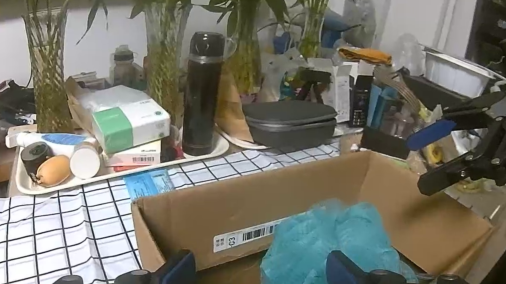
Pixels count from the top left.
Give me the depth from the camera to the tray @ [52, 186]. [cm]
44.4 cm
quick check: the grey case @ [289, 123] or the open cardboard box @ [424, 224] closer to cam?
the open cardboard box
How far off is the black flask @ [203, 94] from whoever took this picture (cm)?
55.5 cm
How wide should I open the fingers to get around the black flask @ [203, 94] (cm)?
6.1 cm
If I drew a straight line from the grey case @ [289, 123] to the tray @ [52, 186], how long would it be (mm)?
467 mm
